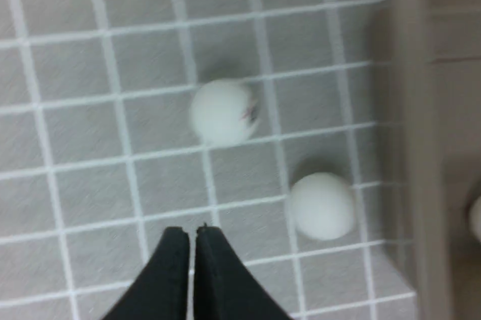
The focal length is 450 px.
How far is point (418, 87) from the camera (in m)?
0.18
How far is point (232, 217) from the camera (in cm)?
27.9
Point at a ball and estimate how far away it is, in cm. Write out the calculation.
Position in the image: (321, 198)
Edges: (318, 173), (328, 240)
Size in pixels = sqrt((328 - 318)^2 + (240 - 173)^2) = 68 px
True size: about 3.8 cm
Depth = focal length * true size / size in pixels = 450 * 3.8 / 68 = 25.1 cm
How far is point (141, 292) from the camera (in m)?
0.08
